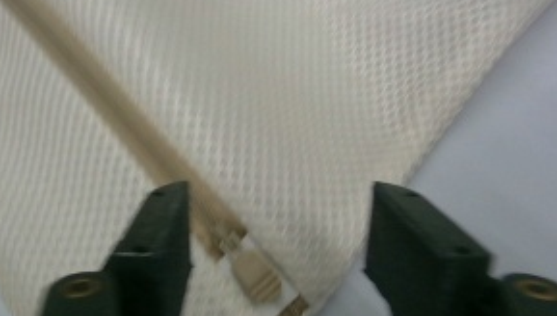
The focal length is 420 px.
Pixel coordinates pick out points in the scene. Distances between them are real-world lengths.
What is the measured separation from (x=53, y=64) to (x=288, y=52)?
0.309 ft

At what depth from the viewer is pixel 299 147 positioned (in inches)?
6.06

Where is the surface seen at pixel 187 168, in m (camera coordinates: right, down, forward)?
(-0.031, 0.004, 0.143)

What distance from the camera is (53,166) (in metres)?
0.147

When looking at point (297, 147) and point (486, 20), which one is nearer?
point (297, 147)

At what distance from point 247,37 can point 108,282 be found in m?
0.133

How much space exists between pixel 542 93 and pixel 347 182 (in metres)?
0.089

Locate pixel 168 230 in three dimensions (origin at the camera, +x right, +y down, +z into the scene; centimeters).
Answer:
(-2.1, 1.4, 7.8)

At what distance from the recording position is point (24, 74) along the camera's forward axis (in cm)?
16.3

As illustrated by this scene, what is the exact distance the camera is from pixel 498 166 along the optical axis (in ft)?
0.523

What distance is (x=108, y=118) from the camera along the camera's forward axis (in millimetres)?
151

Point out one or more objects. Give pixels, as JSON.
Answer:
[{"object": "mesh", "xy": [299, 79]}]

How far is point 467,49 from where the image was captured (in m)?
0.171

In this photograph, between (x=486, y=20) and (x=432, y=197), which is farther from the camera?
(x=486, y=20)

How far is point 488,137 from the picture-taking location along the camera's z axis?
0.165 m

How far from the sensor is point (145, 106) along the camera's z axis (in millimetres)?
151

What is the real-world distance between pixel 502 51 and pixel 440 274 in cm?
13.2

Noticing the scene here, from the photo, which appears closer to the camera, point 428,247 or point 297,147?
point 428,247
